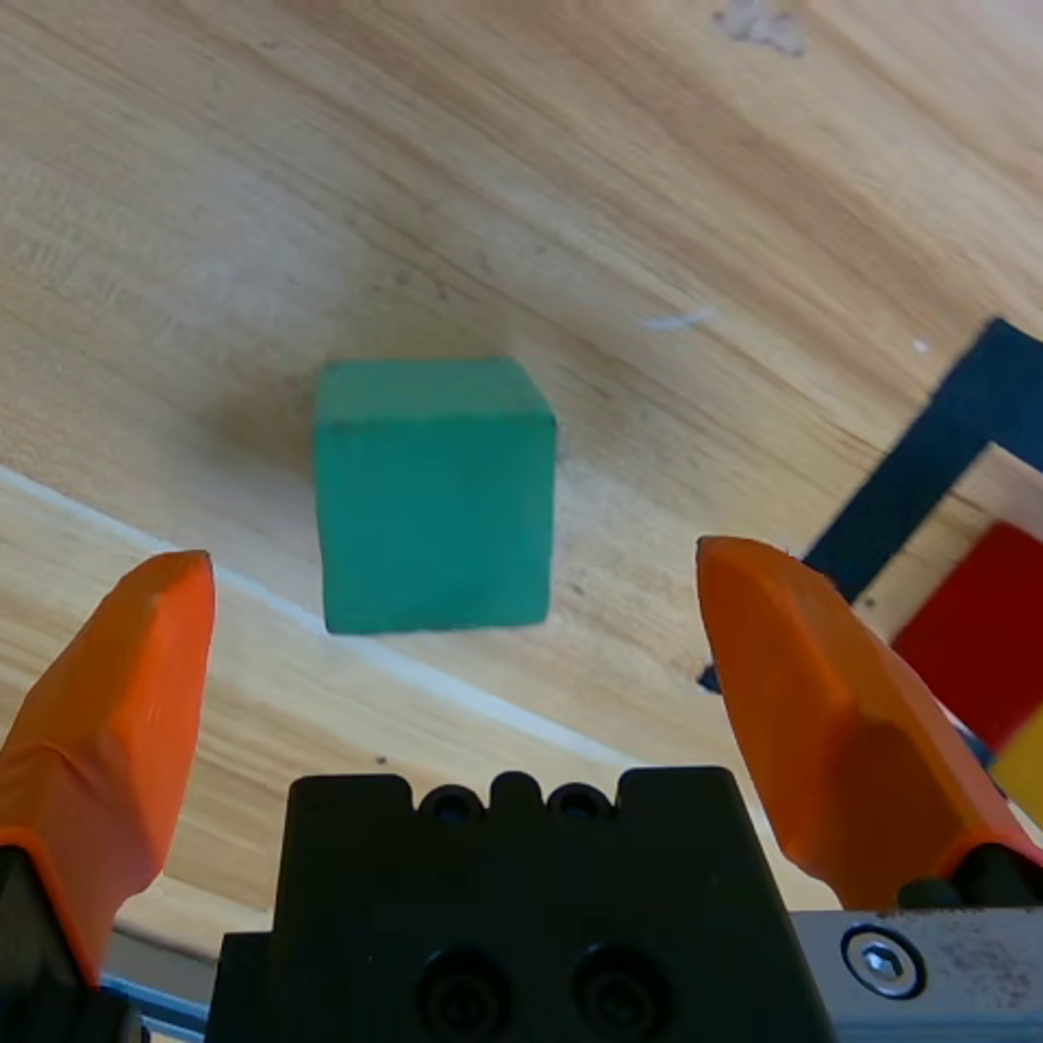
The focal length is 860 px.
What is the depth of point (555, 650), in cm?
20.5
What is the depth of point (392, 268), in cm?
16.7
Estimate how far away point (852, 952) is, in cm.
6.6
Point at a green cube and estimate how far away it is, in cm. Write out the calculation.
Pixel: (433, 450)
Opposite edges: (318, 498), (553, 494)
Apparent size = √((553 − 318)² + (498 − 494)²) = 235 px
Real size ≈ 3.9 cm
Distance from the camera = focal length × real size ÷ apparent size = 860 × 3.9 ÷ 235 = 14.3 cm
